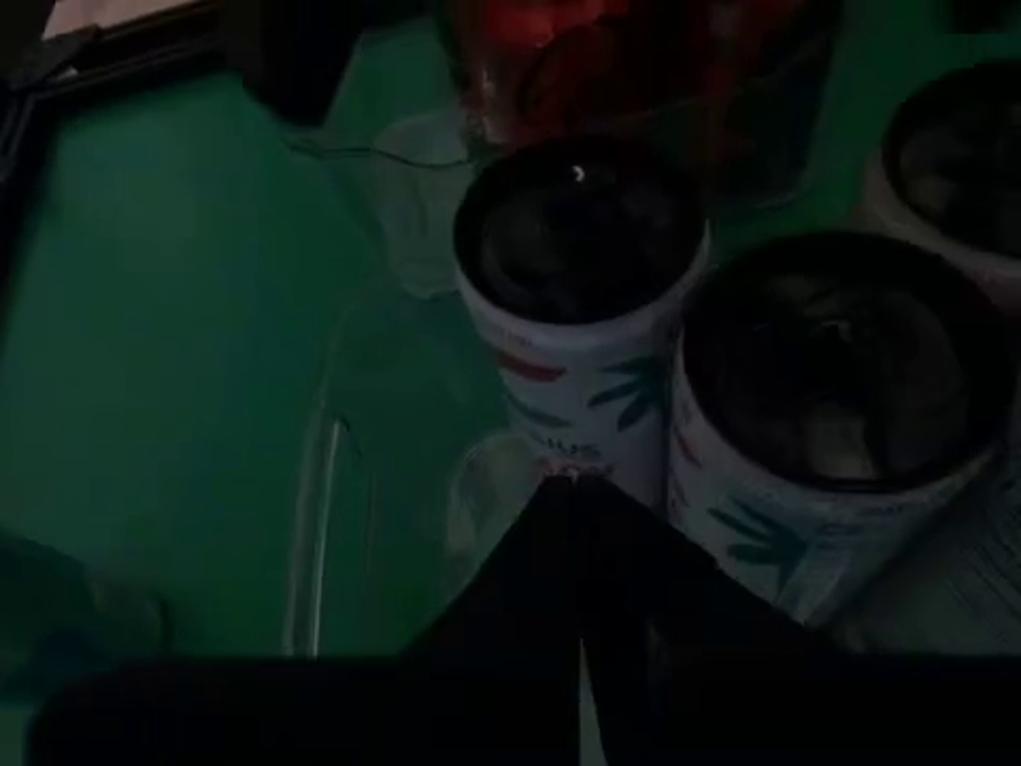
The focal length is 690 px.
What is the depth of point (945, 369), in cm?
11.9
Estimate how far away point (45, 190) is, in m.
0.47
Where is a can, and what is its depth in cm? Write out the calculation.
Position in the image: (845, 375)
Endpoints: (704, 284), (934, 514)
Size in the image = √((934 - 704)² + (514 - 284)²) = 325 px
True size ≈ 5.7 cm
Depth = focal length × true size / size in the image = 690 × 5.7 / 325 = 12.1 cm
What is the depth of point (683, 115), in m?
0.28
